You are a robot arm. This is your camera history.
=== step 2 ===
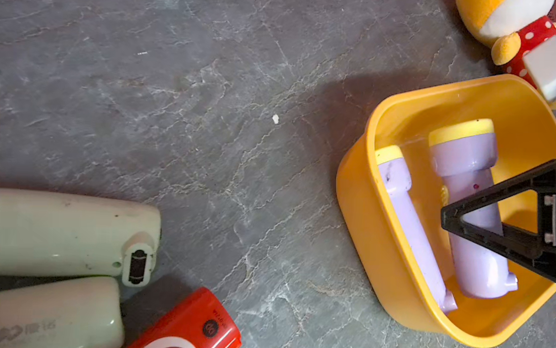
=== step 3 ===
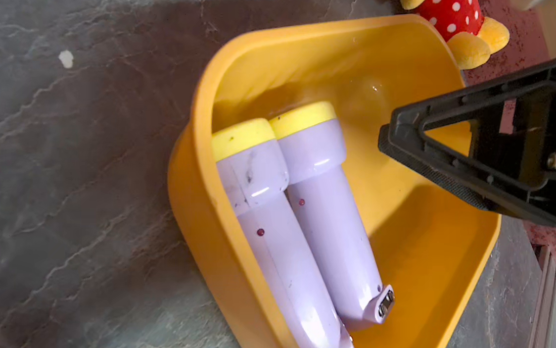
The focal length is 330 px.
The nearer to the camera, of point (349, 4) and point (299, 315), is point (299, 315).
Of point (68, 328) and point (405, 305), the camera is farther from point (405, 305).
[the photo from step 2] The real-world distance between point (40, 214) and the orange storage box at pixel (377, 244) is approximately 17.9 centimetres.
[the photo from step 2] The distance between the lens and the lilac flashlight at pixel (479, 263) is 22.2 centimetres.
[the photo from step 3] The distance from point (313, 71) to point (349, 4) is 14.2 centimetres.
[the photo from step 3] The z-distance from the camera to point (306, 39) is 15.2 centimetres.
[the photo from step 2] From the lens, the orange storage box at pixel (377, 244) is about 21.1 centimetres away.
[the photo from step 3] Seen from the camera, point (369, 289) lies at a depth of 17.0 centimetres.
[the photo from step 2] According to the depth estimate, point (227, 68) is 26.5 centimetres from the camera.
